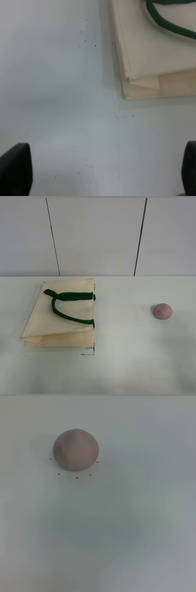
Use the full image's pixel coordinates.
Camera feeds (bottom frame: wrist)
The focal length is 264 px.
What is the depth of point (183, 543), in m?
0.39
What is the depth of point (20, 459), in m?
0.51
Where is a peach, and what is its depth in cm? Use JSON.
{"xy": [75, 449], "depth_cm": 44.0}
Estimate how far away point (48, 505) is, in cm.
44.2
